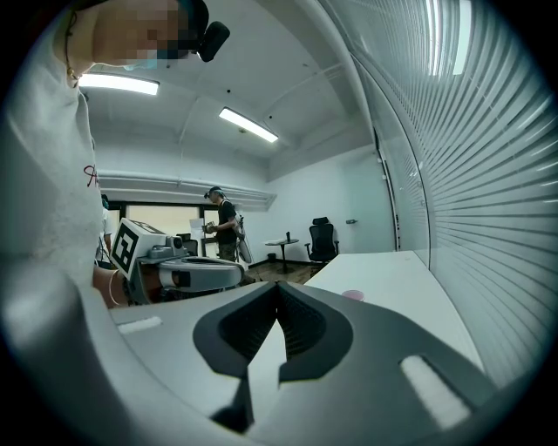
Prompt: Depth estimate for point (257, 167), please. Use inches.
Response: 162.6 inches

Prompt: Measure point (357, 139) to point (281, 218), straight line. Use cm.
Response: 287.7 centimetres

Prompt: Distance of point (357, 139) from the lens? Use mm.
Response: 2462 millimetres

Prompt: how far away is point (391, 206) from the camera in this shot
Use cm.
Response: 210.7 centimetres

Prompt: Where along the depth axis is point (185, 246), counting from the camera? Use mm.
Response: 2410 millimetres

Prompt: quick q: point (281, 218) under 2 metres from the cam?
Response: no

